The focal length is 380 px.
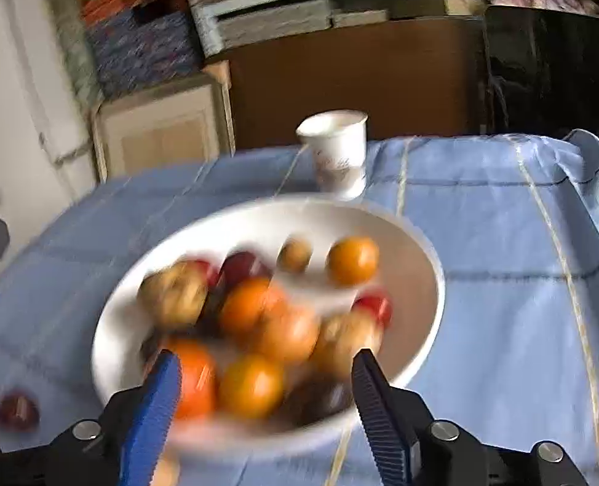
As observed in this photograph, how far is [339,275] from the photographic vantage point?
277mm

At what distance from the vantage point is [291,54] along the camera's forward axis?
1145 mm

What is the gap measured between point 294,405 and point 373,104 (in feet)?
3.75

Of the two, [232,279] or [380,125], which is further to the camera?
[380,125]

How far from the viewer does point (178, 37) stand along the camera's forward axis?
4.162ft

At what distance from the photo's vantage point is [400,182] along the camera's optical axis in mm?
428

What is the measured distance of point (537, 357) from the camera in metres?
0.21

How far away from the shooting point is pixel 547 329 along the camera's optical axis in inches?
8.72

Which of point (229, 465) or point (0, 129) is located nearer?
point (229, 465)

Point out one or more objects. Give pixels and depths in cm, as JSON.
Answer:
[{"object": "dark red fruit", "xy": [17, 411], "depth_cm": 20.5}]

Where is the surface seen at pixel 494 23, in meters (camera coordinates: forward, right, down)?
(0.832, 0.561, -0.621)

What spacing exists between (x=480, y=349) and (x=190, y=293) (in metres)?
0.20

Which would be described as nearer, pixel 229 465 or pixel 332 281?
pixel 229 465

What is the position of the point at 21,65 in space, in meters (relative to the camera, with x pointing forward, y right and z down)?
(1.070, -1.067, -0.725)

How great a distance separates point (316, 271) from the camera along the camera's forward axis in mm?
318

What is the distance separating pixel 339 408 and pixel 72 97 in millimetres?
1684

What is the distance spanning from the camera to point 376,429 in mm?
90

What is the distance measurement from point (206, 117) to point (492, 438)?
51.11 inches
